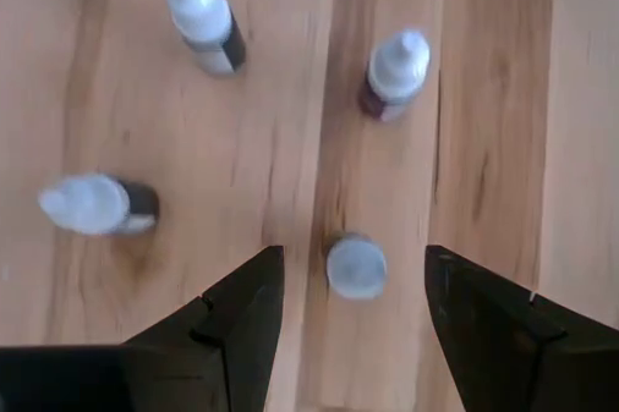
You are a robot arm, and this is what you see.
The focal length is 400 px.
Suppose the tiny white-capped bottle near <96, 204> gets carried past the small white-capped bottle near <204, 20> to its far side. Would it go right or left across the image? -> Right.
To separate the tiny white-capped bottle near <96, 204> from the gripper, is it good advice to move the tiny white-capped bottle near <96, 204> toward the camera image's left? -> Yes.
